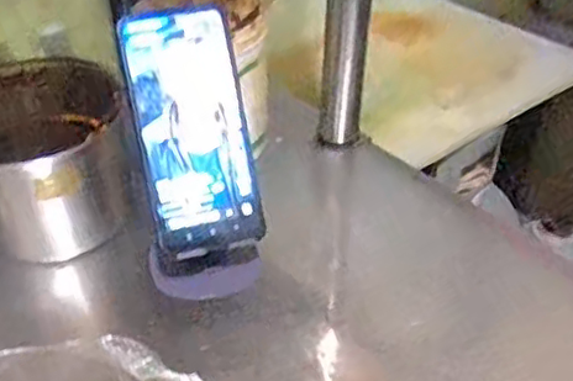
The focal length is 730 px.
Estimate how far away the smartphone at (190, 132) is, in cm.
50.7
